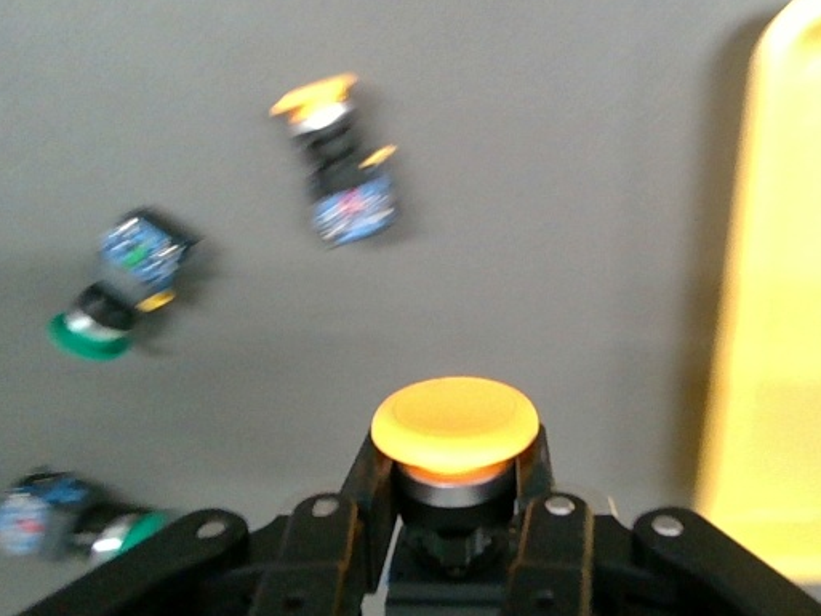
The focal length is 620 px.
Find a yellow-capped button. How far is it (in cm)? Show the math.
Location: (453, 424)
Edges: (372, 427), (538, 427)
Size in the image = 538 - 372 = 166 px
Real size ≈ 3.9 cm
Depth = focal length · real size / size in the image = 620 · 3.9 / 166 = 14.6 cm
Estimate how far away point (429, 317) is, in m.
0.35
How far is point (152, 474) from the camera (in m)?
0.37
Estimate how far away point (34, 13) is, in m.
0.31
